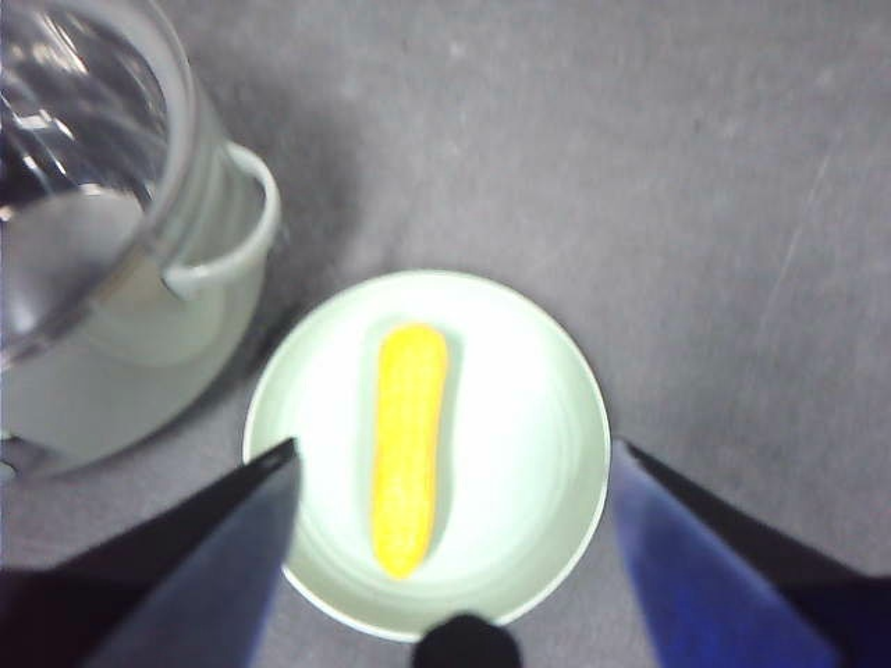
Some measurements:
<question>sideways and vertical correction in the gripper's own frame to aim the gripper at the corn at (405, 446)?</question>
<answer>left by 2.6 centimetres, then down by 10.1 centimetres</answer>
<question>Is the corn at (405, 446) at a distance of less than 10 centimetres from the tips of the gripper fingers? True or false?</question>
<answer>false</answer>
